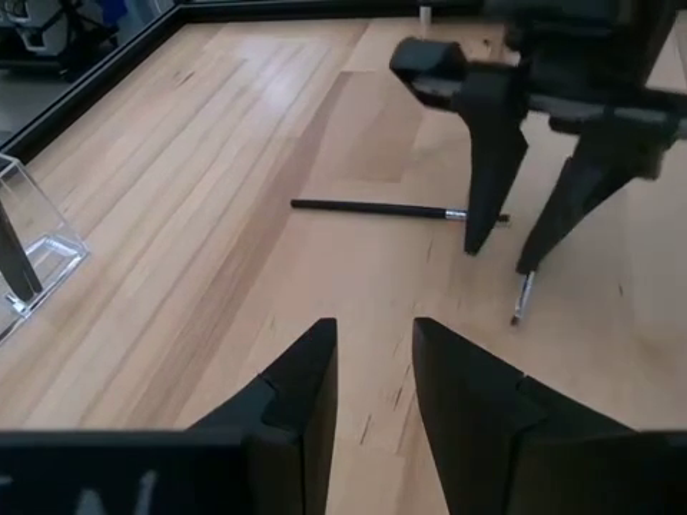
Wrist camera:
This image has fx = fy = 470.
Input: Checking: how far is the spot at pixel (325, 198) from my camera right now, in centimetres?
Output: It's about 32.4 centimetres away.
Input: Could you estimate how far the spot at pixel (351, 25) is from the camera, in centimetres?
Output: Around 50.5 centimetres.
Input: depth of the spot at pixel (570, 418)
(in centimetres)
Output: Looks like 6.2 centimetres.
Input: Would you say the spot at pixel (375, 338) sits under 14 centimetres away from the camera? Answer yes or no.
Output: no
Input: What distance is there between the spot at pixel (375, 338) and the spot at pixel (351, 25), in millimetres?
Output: Looks like 395 millimetres.
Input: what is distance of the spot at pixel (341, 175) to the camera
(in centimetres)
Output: Its depth is about 33.7 centimetres.
